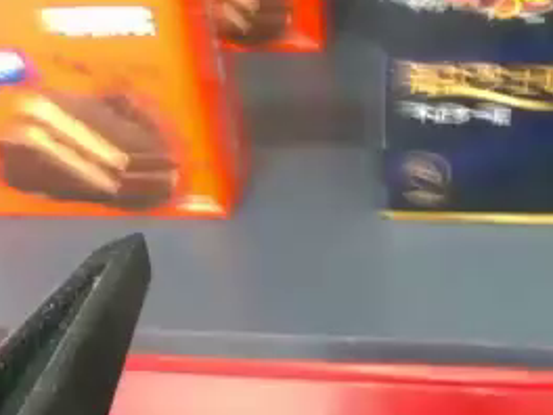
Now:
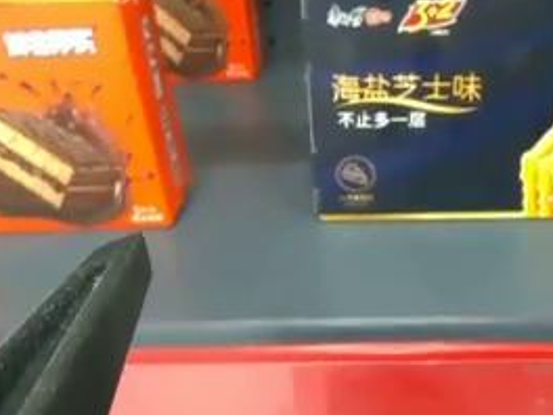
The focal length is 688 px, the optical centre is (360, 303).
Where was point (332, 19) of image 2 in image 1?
[412, 2]
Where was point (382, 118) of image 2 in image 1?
[463, 114]
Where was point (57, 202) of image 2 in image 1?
[112, 188]
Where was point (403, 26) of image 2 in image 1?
[494, 12]
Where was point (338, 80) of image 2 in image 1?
[415, 70]
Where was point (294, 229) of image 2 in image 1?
[357, 227]
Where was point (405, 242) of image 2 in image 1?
[478, 248]
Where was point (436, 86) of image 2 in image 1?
[526, 81]
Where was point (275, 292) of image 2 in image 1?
[335, 301]
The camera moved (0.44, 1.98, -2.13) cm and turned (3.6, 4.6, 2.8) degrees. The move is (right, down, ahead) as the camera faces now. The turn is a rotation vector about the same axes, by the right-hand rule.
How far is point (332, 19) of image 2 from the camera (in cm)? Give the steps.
Same point in image 1: (412, 2)
Lens distortion: small
Corrected for the turn = (412, 2) rotated by (-3.6, -4.6, -2.8) degrees = (343, 52)
Parallax in y = 52 - 19 = 33 px
Pixels from centre = 52 - 303 = -251 px
Depth = (focal length * move down - pixels from centre * move ahead) / parallax = (688 * 1.98 - (-251) * (-2.13)) / 33 = (1362.24 - 534.63) / 33 = 827.61 / 33 = 25.1 cm
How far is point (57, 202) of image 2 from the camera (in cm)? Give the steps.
Same point in image 1: (112, 188)
Lens distortion: small
Corrected for the turn = (112, 188) rotated by (-3.6, -4.6, -2.8) degrees = (45, 243)
Parallax in y = 243 - 202 = 41 px
Pixels from centre = 243 - 303 = -60 px
Depth = (focal length * move down - pixels from centre * move ahead) / parallax = (688 * 1.98 - (-60) * (-2.13)) / 41 = (1362.24 - 127.8) / 41 = 1234.44 / 41 = 30.1 cm
